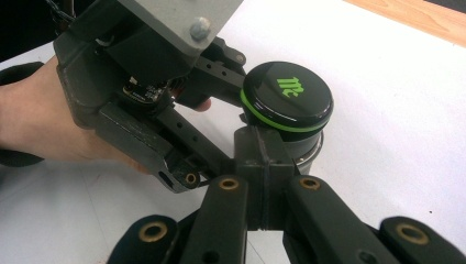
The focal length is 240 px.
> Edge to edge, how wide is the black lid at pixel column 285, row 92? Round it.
4 centimeters
